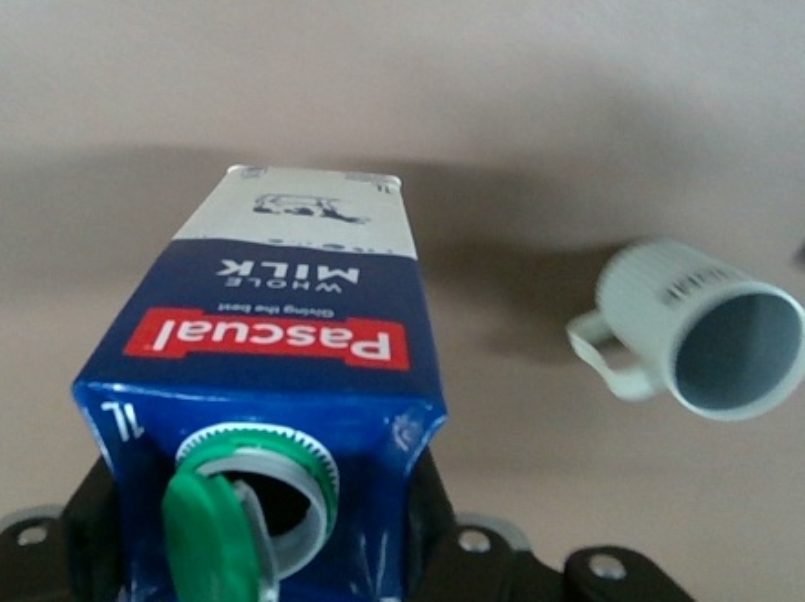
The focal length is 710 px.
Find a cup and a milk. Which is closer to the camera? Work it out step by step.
Cup: pixel (703, 343), depth ≈ 45.6 cm
Milk: pixel (271, 351), depth ≈ 13.8 cm
Compare the depths: 13.8 < 45.6
Answer: milk
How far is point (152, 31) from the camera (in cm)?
41.2
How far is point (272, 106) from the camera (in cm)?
42.8
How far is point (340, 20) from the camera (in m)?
0.417
